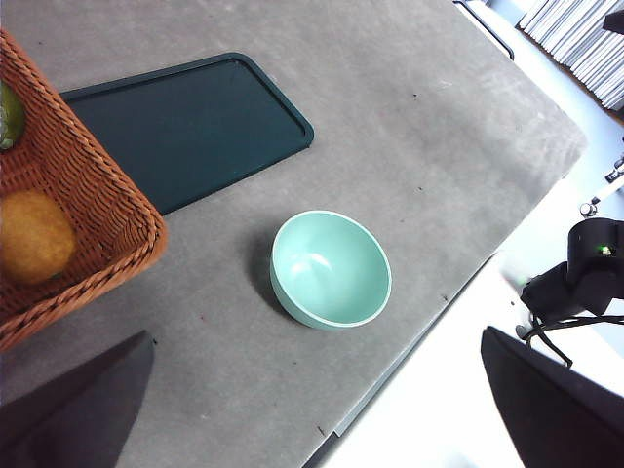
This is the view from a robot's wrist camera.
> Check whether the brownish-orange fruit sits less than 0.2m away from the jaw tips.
no
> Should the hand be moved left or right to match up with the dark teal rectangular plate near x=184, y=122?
I'd say left.
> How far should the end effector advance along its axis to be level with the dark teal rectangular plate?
The dark teal rectangular plate: 0.398m.
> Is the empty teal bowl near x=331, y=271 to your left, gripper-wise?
no
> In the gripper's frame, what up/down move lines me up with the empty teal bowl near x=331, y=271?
Go 0.128m down.
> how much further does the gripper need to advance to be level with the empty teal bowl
0.315m or so.
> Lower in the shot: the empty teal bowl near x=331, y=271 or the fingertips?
In the shot, the fingertips appear lower than the empty teal bowl near x=331, y=271.
